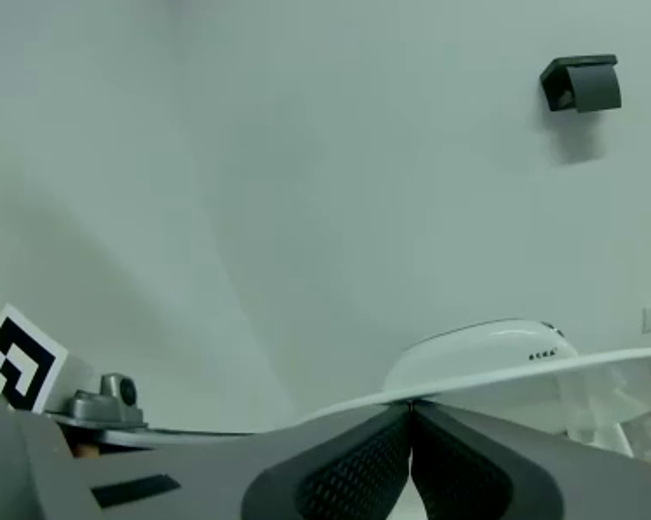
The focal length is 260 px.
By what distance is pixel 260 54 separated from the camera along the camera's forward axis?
72.7 centimetres

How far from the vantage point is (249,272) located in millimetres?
887

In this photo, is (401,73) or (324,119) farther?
(324,119)

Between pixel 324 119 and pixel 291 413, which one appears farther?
pixel 291 413

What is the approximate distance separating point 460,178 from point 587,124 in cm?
37.9

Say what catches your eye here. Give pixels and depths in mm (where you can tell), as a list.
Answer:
- black fitting (578, 84): 330 mm
- lid (556, 378)

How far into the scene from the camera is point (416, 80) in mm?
566

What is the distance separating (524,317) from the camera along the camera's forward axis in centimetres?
56.3

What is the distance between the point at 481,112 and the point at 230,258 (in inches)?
33.88

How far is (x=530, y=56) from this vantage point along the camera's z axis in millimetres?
429

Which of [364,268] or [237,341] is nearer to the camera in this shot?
[364,268]

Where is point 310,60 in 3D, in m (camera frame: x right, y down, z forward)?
(-0.075, -0.558, 0.667)

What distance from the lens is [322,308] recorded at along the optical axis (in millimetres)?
805

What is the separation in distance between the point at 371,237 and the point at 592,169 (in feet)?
2.042

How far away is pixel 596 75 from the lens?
0.304 meters

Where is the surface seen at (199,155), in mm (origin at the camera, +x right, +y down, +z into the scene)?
(-439, -344, 883)

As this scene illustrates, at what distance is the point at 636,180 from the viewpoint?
0.358 m

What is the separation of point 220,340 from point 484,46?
1116 mm
